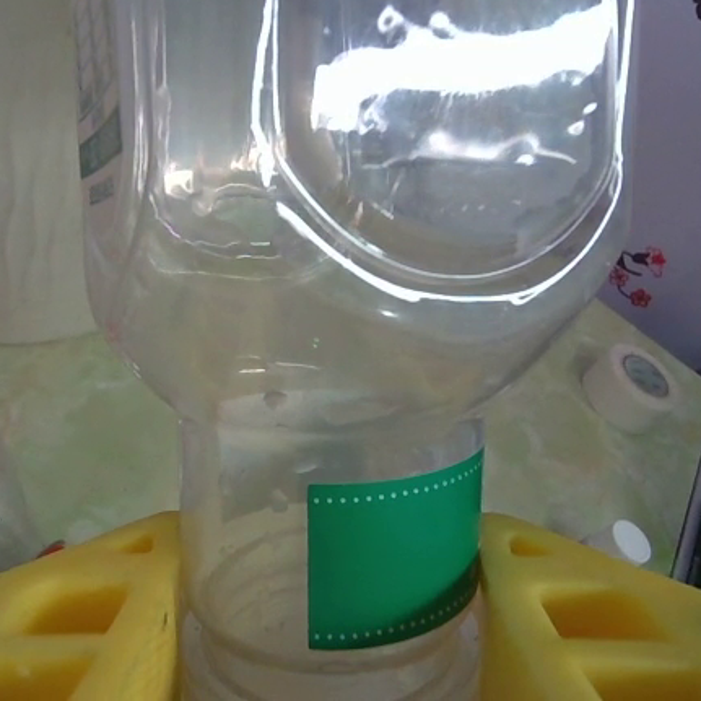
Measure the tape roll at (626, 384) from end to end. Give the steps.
Physical size ≈ 6.2 cm
Opposite edges: (599, 358), (658, 416)
Apparent size = √((658 − 599)² + (416 − 358)²) = 83 px
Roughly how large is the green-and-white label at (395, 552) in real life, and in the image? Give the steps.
Physical size ≈ 1.7 cm
Opposite edges: (395, 480), (395, 641)
Apparent size = 641 − 480 = 161 px
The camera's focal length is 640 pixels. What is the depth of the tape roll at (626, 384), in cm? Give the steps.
Depth = focal length × physical size ÷ apparent size = 640 × 6.2 ÷ 83 = 47.8 cm
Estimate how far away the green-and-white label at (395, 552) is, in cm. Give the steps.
Depth = focal length × physical size ÷ apparent size = 640 × 1.7 ÷ 161 = 6.8 cm
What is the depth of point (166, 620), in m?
0.07
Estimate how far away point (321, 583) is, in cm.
6.6
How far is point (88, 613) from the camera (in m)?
0.07
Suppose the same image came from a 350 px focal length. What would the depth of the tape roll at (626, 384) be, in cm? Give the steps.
Depth = focal length × physical size ÷ apparent size = 350 × 6.2 ÷ 83 = 26.1 cm
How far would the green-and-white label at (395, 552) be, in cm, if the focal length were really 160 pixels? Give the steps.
Depth = focal length × physical size ÷ apparent size = 160 × 1.7 ÷ 161 = 1.7 cm
